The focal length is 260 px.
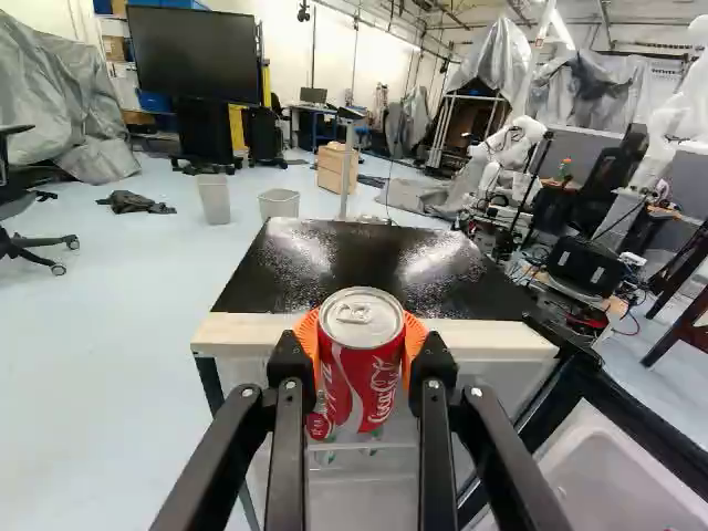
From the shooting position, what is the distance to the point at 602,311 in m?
1.373

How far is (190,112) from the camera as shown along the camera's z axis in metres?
3.543

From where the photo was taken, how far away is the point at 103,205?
2.497m

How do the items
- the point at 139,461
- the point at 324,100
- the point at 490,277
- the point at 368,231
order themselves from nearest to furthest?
the point at 490,277 → the point at 368,231 → the point at 139,461 → the point at 324,100

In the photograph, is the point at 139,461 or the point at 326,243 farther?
the point at 139,461

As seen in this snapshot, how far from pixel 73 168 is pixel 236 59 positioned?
2.253 m

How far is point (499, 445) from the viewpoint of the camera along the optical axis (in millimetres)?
99

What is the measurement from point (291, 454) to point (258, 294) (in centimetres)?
30.0

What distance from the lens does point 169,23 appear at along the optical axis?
9.543 ft

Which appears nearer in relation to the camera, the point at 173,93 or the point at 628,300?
the point at 628,300

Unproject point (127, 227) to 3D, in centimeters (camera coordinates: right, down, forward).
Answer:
(-197.2, -42.1, 217.1)

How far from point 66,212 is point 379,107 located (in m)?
8.122

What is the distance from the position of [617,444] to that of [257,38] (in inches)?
170.90

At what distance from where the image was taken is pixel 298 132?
7102mm

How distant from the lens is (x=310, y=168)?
5208 millimetres

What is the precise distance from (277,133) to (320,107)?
1.955 meters

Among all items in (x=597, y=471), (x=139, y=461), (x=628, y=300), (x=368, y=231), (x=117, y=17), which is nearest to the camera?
(x=597, y=471)

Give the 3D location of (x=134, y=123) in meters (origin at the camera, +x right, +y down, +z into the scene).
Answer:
(-3.985, -2.679, 4.469)

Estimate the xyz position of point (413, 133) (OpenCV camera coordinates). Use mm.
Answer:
(1398, -4144, 7551)

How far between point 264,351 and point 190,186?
12.577 ft

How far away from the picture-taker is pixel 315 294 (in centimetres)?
37.8

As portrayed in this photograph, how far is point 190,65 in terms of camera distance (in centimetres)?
316.5

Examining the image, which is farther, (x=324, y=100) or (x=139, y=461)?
(x=324, y=100)
